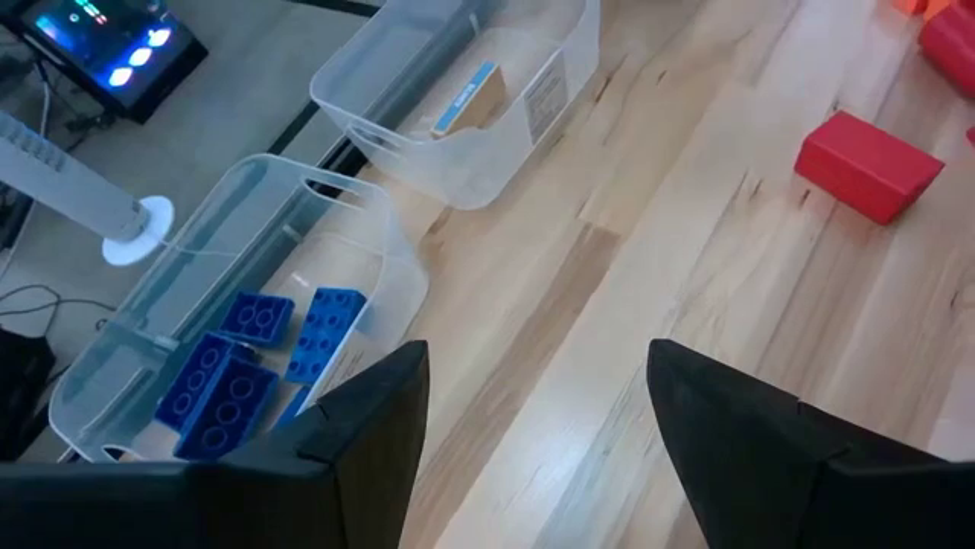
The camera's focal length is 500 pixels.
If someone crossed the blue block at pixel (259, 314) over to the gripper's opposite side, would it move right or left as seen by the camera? right
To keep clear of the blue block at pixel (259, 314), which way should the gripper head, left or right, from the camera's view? right
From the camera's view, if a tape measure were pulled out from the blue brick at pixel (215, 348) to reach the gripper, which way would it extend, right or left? right
